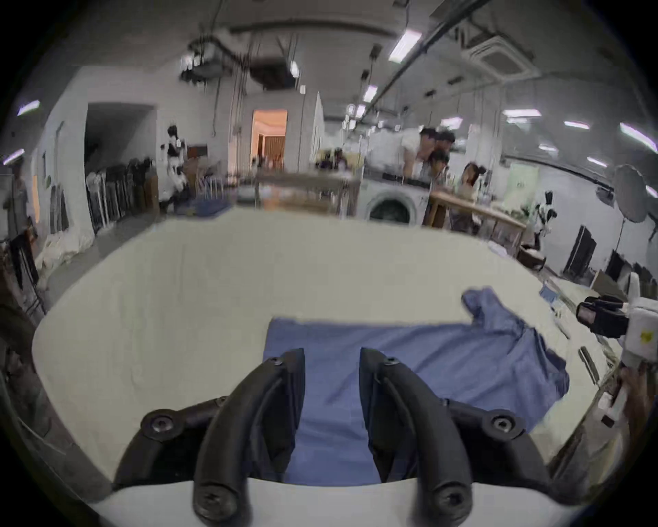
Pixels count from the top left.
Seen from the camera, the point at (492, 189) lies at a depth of 465 centimeters.
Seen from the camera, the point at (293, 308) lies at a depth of 37 centimeters.
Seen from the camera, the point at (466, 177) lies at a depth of 191 centimeters.
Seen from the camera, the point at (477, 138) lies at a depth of 427 centimeters.
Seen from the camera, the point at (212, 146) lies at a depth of 434 centimeters.
